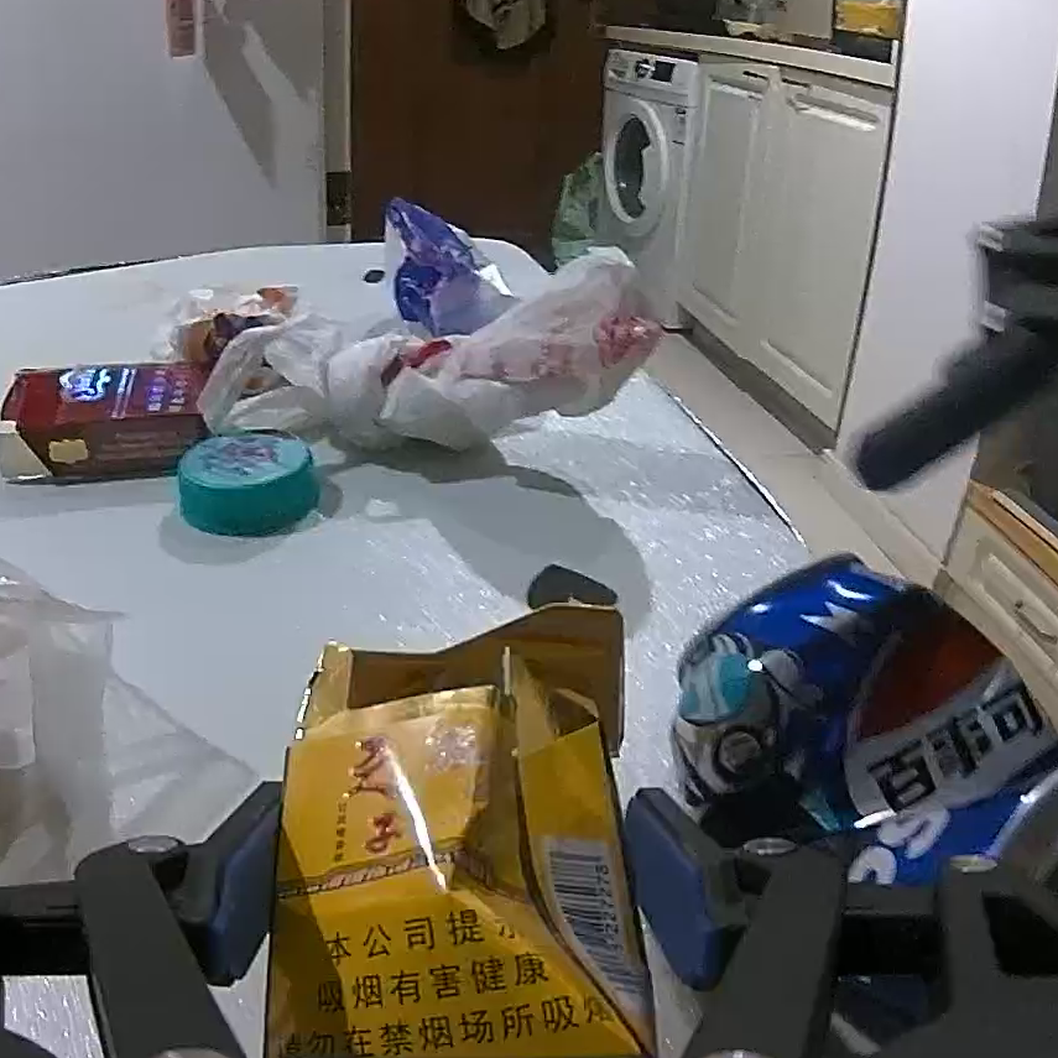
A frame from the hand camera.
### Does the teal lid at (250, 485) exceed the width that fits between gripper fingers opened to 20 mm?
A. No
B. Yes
B

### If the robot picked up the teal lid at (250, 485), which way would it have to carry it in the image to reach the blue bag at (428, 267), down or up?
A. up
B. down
A

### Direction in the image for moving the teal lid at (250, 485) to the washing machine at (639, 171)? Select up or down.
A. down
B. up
B

